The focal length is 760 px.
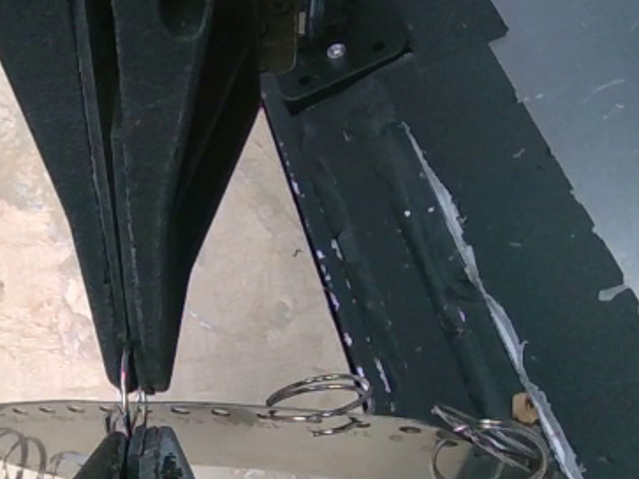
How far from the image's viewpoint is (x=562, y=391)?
0.994 ft

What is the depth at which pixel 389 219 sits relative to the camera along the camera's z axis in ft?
1.199

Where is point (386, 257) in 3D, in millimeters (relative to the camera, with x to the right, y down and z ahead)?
(29, 9, 356)

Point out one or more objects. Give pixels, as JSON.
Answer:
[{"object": "keyring", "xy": [321, 398]}]

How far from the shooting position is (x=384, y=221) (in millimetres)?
366

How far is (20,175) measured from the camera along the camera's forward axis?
453 millimetres

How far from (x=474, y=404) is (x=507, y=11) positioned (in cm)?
20.2

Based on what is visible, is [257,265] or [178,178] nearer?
[178,178]

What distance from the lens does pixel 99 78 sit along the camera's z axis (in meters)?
0.130

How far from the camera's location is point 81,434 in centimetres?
16.9

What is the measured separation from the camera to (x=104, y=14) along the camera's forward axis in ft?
0.423

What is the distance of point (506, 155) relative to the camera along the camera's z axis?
0.363 metres

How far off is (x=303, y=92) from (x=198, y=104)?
0.269m

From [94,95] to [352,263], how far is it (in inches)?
9.39

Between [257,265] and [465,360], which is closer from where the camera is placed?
[465,360]

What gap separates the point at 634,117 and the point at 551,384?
0.126 m

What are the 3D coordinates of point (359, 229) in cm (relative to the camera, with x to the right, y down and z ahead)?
(1.7, -0.4, 36.8)

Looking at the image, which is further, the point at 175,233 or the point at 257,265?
the point at 257,265
